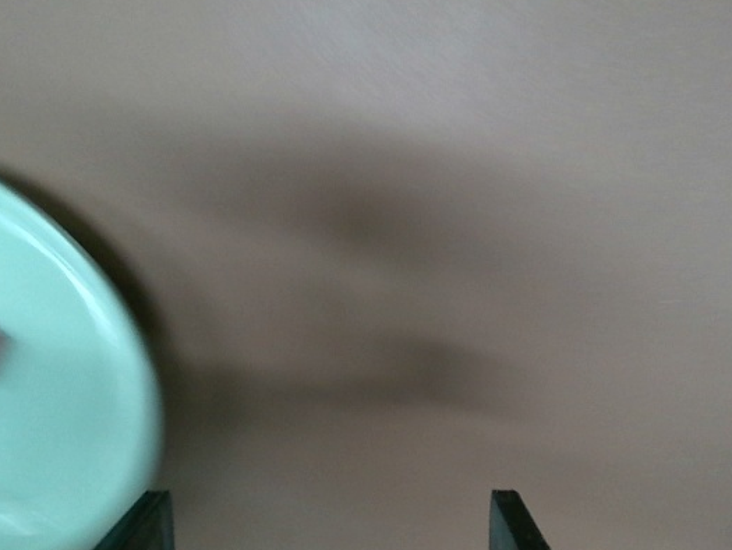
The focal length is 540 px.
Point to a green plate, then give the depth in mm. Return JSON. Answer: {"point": [14, 416], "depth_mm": 242}
